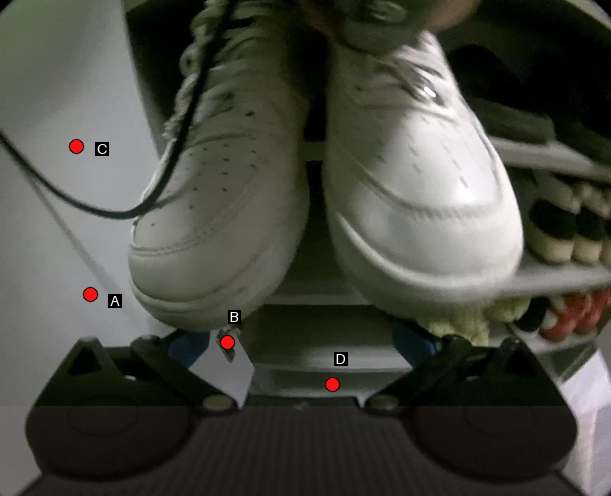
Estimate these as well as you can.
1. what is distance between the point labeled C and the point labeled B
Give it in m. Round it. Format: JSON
{"answer_m": 0.31}
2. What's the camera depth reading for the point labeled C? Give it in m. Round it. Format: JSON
{"answer_m": 0.17}
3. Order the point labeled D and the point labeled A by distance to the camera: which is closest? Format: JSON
{"answer": "point labeled A"}
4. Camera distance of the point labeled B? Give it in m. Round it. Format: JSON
{"answer_m": 0.38}
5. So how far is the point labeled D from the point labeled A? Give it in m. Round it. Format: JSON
{"answer_m": 0.54}
